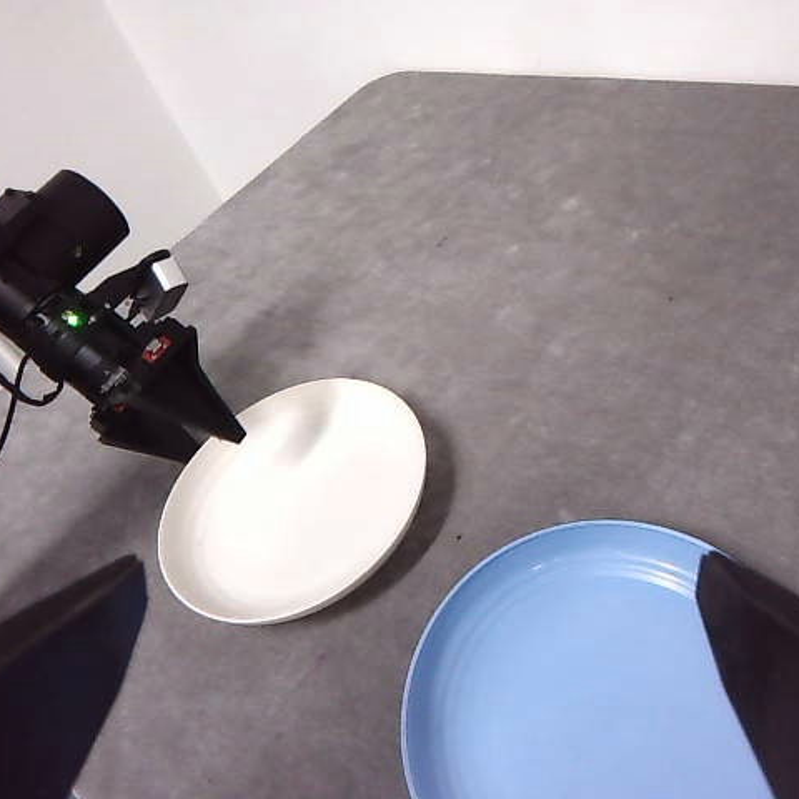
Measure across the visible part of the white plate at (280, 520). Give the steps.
True size ≈ 19.4 cm
Edges: (182, 599), (407, 406)
Size in the image = √((407 - 182)² + (599 - 406)²) = 296 px
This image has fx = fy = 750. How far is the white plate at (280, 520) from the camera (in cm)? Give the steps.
Depth = focal length · true size / size in the image = 750 · 19.4 / 296 = 49.2 cm
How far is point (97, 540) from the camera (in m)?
0.580
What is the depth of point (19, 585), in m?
0.576
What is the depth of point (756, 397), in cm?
46.7
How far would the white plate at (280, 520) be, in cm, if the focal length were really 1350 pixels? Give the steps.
Depth = focal length · true size / size in the image = 1350 · 19.4 / 296 = 88.5 cm
